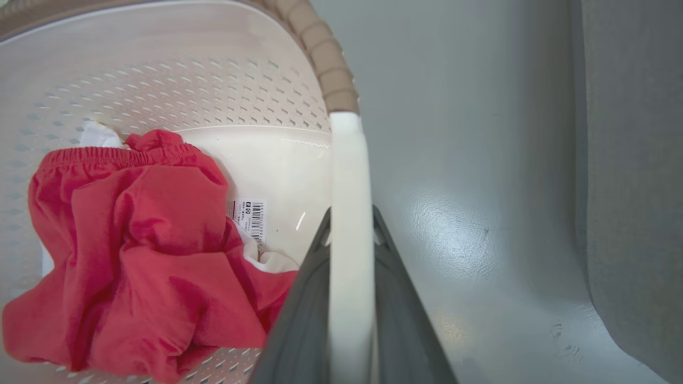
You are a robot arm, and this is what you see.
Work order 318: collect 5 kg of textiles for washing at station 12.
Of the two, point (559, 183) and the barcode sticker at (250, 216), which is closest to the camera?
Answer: barcode sticker at (250, 216)
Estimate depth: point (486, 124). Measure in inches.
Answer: 13.4
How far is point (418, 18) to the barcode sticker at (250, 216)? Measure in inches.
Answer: 14.4
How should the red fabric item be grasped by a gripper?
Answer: Pinch a raised fold gently.
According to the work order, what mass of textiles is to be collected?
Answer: The work order specifies 5 kg of textiles.
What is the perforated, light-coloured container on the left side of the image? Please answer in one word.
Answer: Basket
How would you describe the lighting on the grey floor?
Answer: The lighting is soft and even overall, with a faint reflection on the glossy floor.
